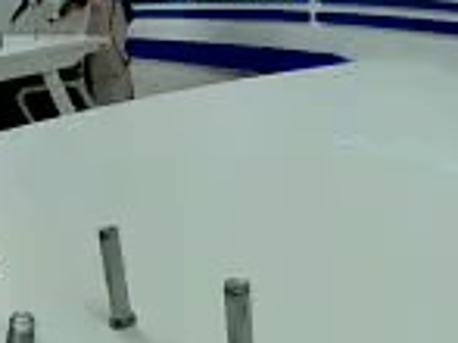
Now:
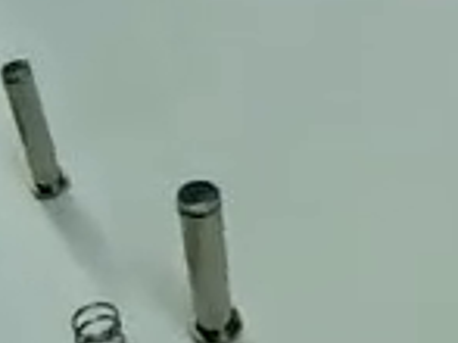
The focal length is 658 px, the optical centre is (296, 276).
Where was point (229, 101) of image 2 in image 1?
[245, 273]
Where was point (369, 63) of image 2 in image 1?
[346, 248]
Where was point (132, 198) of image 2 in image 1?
[180, 326]
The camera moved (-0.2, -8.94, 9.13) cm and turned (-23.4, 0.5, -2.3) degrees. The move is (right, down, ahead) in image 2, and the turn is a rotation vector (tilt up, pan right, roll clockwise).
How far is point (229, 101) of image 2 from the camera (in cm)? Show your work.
In image 1: (245, 273)
Lens distortion: too large to triangulate
Estimated depth ~ 29.3 cm
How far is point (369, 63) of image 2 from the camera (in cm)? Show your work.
In image 1: (346, 248)
Lens distortion: too large to triangulate
Estimated depth ~ 31.8 cm
